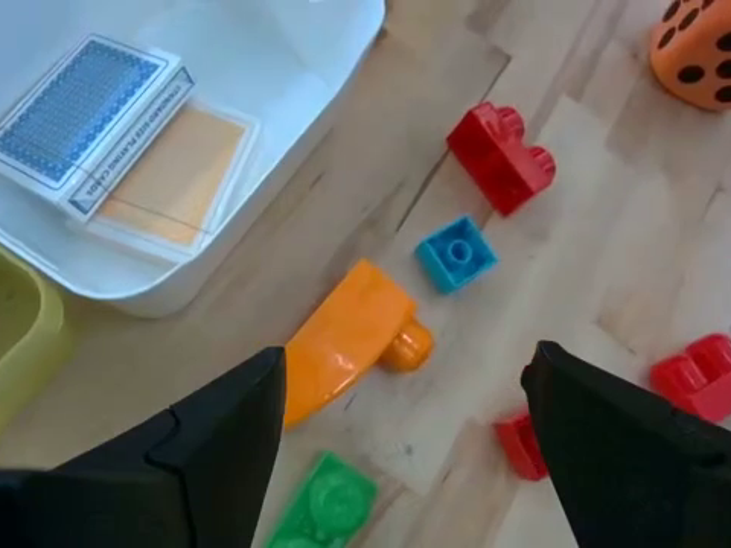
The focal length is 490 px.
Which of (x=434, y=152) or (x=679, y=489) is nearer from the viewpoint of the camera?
(x=679, y=489)

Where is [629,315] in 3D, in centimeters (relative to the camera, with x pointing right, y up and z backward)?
(16.6, -2.6, -31.0)

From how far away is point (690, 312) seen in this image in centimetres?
32.2

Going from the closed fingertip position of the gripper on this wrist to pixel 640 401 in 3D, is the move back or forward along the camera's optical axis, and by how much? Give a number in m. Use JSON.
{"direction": "back", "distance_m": 0.032}

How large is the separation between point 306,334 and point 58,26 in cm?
19.5

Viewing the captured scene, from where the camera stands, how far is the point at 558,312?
0.300m

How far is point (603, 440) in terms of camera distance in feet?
0.249

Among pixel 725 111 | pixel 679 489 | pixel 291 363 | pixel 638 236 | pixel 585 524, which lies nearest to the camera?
pixel 679 489

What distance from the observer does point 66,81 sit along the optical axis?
241 mm

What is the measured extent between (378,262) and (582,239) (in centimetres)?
13.9

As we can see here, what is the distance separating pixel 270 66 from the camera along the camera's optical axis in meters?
0.297

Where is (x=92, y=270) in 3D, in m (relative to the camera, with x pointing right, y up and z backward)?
(-0.134, 0.002, -0.239)

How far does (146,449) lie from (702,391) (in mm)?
302

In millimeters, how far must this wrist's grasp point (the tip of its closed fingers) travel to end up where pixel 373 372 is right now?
159

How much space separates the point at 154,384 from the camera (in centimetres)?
24.0

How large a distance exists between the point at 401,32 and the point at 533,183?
0.470 feet

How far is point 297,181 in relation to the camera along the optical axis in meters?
0.288

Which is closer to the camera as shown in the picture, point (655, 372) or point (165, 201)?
point (165, 201)

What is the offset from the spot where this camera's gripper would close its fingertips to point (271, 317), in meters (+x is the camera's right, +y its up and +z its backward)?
(-0.059, -0.003, -0.152)

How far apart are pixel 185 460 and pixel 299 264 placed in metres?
0.216

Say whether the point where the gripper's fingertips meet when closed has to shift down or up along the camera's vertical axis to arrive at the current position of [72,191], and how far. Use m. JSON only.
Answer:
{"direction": "up", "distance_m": 0.057}

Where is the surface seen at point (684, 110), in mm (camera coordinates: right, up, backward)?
(242, 124, -374)

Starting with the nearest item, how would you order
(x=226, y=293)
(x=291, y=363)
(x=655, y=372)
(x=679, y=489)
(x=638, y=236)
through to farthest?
(x=679, y=489), (x=291, y=363), (x=226, y=293), (x=655, y=372), (x=638, y=236)

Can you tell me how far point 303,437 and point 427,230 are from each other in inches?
5.40

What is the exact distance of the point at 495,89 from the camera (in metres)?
0.339

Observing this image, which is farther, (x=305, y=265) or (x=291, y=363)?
(x=305, y=265)

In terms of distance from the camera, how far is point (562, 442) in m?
0.088
